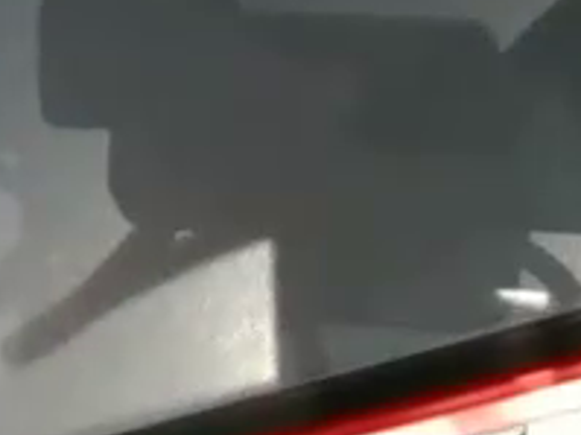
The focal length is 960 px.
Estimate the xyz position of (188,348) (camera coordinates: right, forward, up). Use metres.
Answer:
(-0.020, 0.187, -0.025)

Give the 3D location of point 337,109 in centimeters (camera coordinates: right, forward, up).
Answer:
(0.8, 17.1, 1.9)

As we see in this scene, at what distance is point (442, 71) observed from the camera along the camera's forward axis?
0.167m

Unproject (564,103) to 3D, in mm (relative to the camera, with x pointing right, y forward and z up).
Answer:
(48, 167, 20)

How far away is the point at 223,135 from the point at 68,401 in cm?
6.3

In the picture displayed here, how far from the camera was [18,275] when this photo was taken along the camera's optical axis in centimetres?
18.6

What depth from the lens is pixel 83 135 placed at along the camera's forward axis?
17.5 centimetres

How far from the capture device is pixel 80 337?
189 millimetres

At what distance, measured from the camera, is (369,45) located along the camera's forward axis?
166 mm

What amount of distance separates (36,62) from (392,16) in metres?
0.065

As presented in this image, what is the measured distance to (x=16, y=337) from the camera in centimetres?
19.1

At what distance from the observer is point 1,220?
0.599 feet

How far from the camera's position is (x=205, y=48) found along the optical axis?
0.552 ft

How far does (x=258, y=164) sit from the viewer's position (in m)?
0.176
